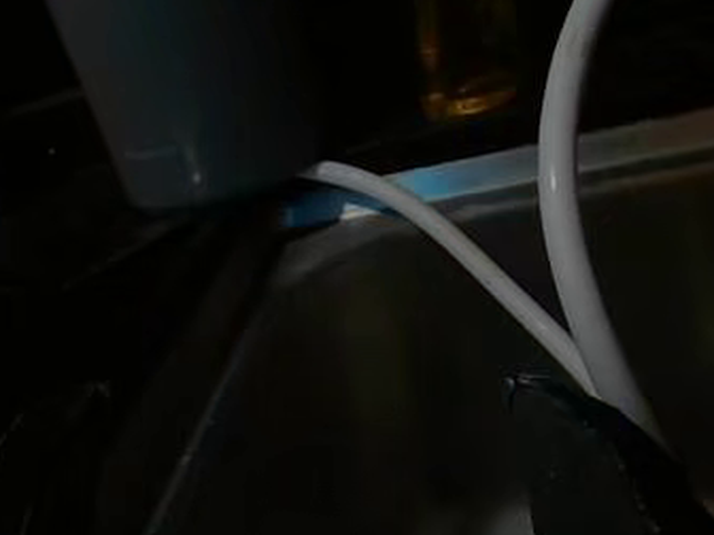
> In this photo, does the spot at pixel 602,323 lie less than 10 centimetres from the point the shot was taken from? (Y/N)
N
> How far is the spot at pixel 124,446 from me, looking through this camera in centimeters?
26.8
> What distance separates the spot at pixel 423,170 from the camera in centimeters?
42.9
